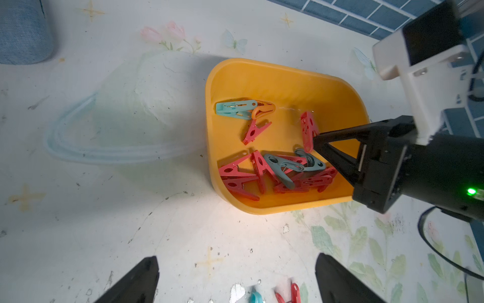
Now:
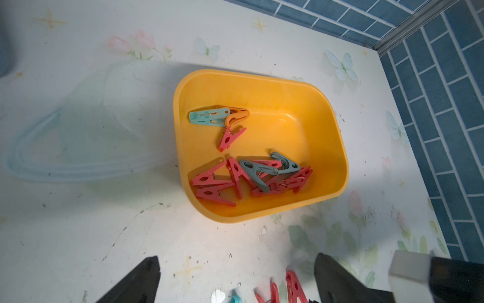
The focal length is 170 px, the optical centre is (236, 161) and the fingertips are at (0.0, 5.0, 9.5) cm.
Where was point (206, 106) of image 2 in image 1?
[232, 98]
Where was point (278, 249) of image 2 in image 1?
[300, 249]
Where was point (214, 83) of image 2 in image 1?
[243, 74]
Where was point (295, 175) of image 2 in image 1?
[320, 174]
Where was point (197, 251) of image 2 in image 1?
[218, 242]
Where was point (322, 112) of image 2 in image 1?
[352, 109]
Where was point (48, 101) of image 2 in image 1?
[86, 86]
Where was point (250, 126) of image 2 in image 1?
[275, 120]
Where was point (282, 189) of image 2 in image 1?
[307, 187]
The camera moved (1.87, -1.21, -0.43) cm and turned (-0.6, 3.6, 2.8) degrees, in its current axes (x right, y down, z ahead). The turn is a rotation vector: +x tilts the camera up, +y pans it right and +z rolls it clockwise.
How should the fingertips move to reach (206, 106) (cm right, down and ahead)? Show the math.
Match in image 1: (232, 98)
Lens distortion: small
With the camera's turn undone = (232, 98) rotated by (0.6, -3.6, -2.8) degrees = (218, 96)
Parallax in x = 218 - 206 = 12 px
Pixels from centre = 218 - 236 = -18 px
Depth = (focal length * move right - pixels from centre * move ahead) / parallax = (170 * 1.87 - (-18) * (-0.43)) / 12 = (317.9 - 7.74) / 12 = 310.16 / 12 = 25.8 cm
Right of the camera: about -4.6 cm
Down from the camera: about -7.8 cm
From the fingertips = (right, down, depth) - fingertips = (-4.6, -7.8, 25.8) - (0.0, 5.0, 9.5) = (-4.6, -12.8, 16.3) cm
If I closed now, would that point be between the fingertips? no
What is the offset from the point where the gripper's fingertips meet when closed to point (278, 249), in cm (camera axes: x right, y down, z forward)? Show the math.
Match in image 1: (300, 249)
Lens distortion: small
With the camera's turn undone = (300, 249) rotated by (0.6, -3.6, -2.8) degrees = (292, 242)
Parallax in x = 292 - 278 = 14 px
Pixels from centre = 292 - 236 = 56 px
Depth = (focal length * move right - pixels from centre * move ahead) / parallax = (170 * 1.87 - 56 * (-0.43)) / 14 = (317.9 - (-24.08)) / 14 = 341.98 / 14 = 24.4 cm
Right of the camera: about 6.1 cm
Down from the camera: about 11.7 cm
From the fingertips = (right, down, depth) - fingertips = (6.1, 11.7, 24.4) - (0.0, 5.0, 9.5) = (6.1, 6.7, 14.9) cm
If I closed now, would that point be between the fingertips? no
